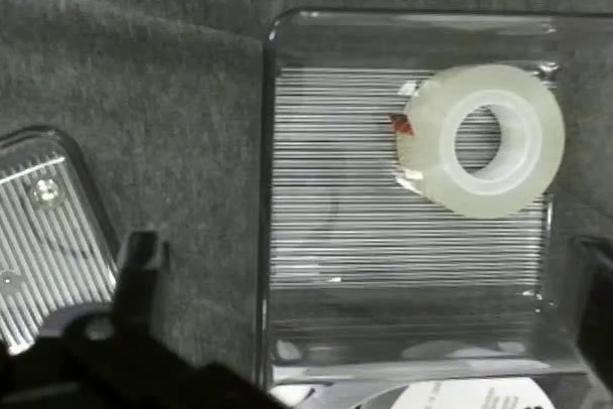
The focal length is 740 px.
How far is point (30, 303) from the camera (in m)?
0.28
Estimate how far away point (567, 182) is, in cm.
28.8
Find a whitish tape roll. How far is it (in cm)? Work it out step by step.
Pixel: (491, 191)
Endpoints: (397, 141), (564, 141)
Apparent size = 564 - 397 = 167 px
Actual size: about 5.8 cm
Distance from the camera = focal length * actual size / apparent size = 740 * 5.8 / 167 = 25.7 cm
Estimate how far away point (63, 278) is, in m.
0.28
